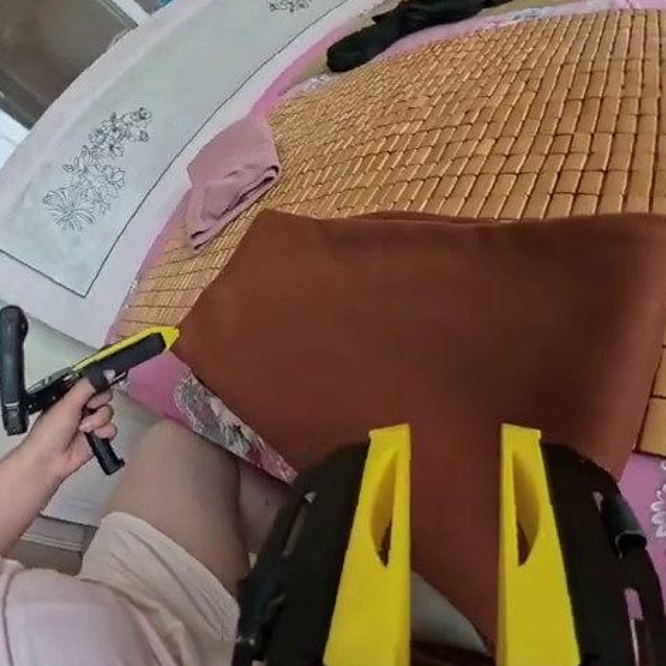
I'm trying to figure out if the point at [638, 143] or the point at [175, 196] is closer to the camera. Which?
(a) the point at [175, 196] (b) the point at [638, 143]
b
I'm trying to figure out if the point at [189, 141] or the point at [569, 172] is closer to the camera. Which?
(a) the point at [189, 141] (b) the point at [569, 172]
b
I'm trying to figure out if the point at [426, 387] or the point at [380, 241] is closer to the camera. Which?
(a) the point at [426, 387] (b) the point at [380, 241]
a
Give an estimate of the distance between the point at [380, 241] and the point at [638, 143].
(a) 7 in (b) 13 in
b
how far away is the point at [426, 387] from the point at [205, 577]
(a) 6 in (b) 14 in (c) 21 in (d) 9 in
b
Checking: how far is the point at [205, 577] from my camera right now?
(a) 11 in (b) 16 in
b
